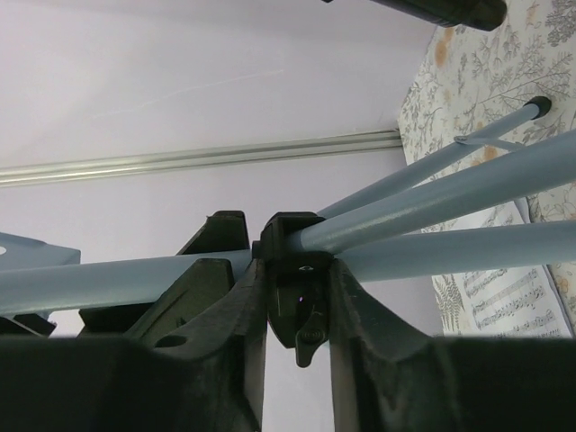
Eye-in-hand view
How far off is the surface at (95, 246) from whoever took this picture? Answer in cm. 78 cm.
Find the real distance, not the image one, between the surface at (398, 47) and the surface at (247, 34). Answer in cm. 24 cm.
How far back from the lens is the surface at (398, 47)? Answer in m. 0.61 m.
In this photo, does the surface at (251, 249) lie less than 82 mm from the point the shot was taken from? No.
